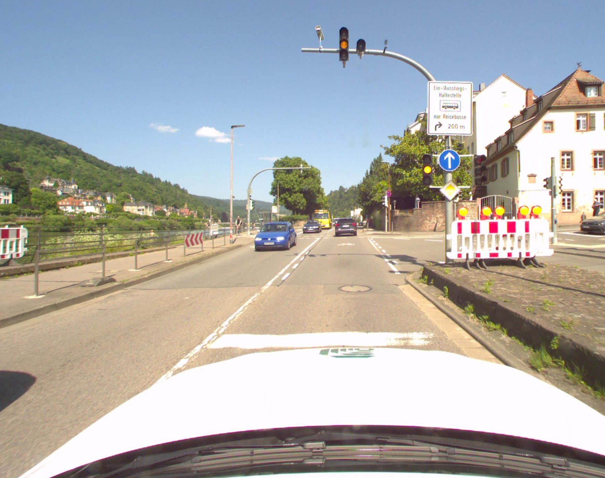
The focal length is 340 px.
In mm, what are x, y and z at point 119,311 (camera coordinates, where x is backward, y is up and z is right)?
(-6281, -1208, -3087)

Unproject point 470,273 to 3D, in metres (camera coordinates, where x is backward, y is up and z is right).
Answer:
(-6.61, -0.70, 3.48)

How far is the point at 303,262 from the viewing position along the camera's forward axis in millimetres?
11975

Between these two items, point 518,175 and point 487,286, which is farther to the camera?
point 518,175

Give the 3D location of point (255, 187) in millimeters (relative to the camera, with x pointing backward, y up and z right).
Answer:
(-32125, 4848, -4290)

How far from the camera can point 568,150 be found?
23.9m

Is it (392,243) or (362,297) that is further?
(392,243)

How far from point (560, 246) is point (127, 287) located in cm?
1564

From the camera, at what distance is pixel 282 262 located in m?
12.1

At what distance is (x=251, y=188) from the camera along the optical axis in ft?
105

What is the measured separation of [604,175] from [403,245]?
20034 mm

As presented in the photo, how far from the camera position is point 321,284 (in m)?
7.86

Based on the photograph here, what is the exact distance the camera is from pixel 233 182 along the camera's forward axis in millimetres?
21177

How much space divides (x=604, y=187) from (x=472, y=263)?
25737 millimetres

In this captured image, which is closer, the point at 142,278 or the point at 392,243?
the point at 142,278

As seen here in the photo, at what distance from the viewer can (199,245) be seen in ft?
59.9

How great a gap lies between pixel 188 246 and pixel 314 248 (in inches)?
251

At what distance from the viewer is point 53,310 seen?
10.5 metres

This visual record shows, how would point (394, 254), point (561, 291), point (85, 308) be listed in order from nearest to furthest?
point (561, 291), point (85, 308), point (394, 254)

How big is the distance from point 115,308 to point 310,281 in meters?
4.02

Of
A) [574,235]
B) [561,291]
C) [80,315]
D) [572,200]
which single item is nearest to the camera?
[561,291]

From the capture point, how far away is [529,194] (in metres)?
24.7

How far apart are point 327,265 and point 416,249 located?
5.84 meters
